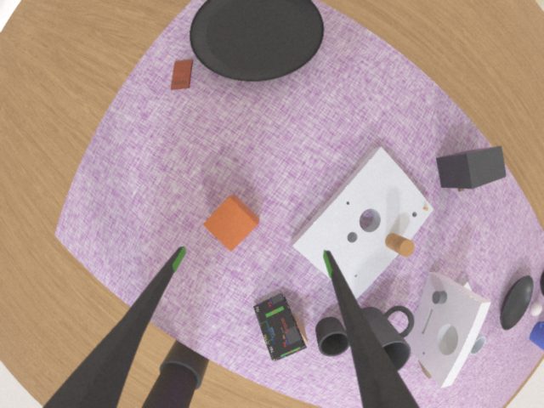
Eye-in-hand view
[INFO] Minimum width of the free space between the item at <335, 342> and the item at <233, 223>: 7.7 in
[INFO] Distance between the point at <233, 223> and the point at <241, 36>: 12.1 in
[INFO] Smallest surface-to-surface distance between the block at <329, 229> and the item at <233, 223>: 2.3 in
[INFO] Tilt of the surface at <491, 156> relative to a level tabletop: 0 degrees
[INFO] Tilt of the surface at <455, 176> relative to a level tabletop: 90 degrees
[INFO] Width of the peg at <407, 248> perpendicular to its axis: 1.0 in
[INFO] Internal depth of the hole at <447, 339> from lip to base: 0.9 in
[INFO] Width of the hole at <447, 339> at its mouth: 2.1 in
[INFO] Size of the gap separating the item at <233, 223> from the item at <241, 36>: 6.7 in
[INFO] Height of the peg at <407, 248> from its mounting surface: 1.9 in
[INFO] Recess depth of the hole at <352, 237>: 0.8 in
